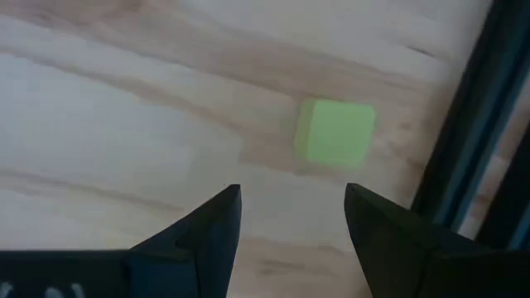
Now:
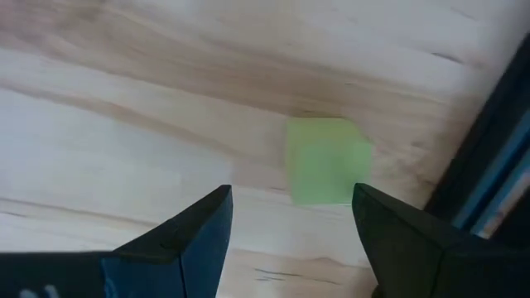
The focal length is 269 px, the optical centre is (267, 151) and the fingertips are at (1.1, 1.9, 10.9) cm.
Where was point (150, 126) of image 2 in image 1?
[172, 104]
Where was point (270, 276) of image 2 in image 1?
[276, 268]
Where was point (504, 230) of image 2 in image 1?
[492, 213]
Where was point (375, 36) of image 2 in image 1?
[363, 33]
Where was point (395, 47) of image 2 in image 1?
[379, 43]
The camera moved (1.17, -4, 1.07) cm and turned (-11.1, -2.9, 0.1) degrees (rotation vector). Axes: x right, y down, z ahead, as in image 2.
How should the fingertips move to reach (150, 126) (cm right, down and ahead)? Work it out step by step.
In image 1: (172, 104)
Lens distortion: small
With the camera's turn undone = (172, 104) rotated by (11.1, 2.9, -0.1) degrees = (182, 49)
Disparity in y = 49 - 126 = -77 px
Pixels from centre = 49 - 151 = -102 px
Depth = (focal length * move down - pixels from centre * move ahead) / disparity = (269 * (-4) - (-102) * 1.07) / (-77) = (-1076 - (-109.14)) / (-77) = -966.86 / (-77) = 12.6 cm
Right of the camera = (x - centre x) * depth / focal length = (150 - 267) * 12.6 / 269 = -5.5 cm
Down from the camera = (y - centre y) * depth / focal length = (126 - 151) * 12.6 / 269 = -1.2 cm
From the fingertips = (right, down, depth) - fingertips = (-5.5, -1.2, 12.6) - (1.1, 1.9, 10.9) = (-6.6, -3.1, 1.7) cm
If I closed now, would that point be between the fingertips? no
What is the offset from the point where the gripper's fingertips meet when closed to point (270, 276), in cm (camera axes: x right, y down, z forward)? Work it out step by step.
In image 1: (276, 268)
Lens distortion: small
With the camera's turn undone = (276, 268) rotated by (11.1, 2.9, -0.1) degrees = (289, 210)
Disparity in y = 210 - 276 = -66 px
Pixels from centre = 210 - 151 = 59 px
Depth = (focal length * move down - pixels from centre * move ahead) / disparity = (269 * (-4) - 59 * 1.07) / (-66) = (-1076 - 63.13) / (-66) = -1139.13 / (-66) = 17.3 cm
Right of the camera = (x - centre x) * depth / focal length = (270 - 267) * 17.3 / 269 = 0.2 cm
Down from the camera = (y - centre y) * depth / focal length = (276 - 151) * 17.3 / 269 = 8.0 cm
From the fingertips = (right, down, depth) - fingertips = (0.2, 8.0, 17.3) - (1.1, 1.9, 10.9) = (-0.9, 6.1, 6.4) cm
If I closed now, would that point be between the fingertips? no
